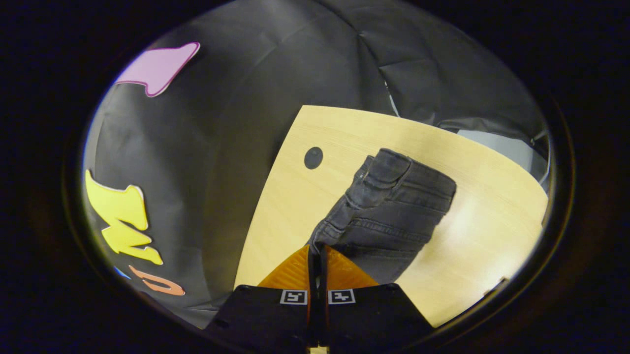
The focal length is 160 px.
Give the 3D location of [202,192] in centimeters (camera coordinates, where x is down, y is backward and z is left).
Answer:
(3.4, -31.1, 27.9)

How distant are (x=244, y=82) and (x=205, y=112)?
0.115m

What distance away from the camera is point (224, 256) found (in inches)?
17.46

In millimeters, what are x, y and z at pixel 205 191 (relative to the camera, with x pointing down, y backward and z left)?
(31, -318, 271)

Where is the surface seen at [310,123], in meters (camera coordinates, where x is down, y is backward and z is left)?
(-0.164, -0.370, 0.013)

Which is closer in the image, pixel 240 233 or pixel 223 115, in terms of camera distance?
pixel 223 115

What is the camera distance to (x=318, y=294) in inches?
2.68

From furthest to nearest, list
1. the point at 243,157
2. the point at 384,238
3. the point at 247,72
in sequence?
the point at 243,157
the point at 247,72
the point at 384,238

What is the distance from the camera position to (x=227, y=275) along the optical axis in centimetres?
50.1

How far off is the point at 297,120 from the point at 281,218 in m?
0.299

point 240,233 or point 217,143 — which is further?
point 240,233

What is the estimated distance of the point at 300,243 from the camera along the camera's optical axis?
12.85 inches

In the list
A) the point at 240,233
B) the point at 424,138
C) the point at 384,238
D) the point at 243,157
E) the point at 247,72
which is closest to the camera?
the point at 384,238

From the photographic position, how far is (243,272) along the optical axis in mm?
496

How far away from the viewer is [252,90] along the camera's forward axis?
0.284 m

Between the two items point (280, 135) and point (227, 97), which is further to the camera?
point (280, 135)

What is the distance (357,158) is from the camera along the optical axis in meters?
0.275

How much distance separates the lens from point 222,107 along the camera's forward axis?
0.261 meters

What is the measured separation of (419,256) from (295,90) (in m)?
0.487

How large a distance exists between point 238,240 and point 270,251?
0.536 ft

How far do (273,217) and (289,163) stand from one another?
16.7 centimetres

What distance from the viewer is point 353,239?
154 mm

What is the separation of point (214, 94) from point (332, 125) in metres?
0.277
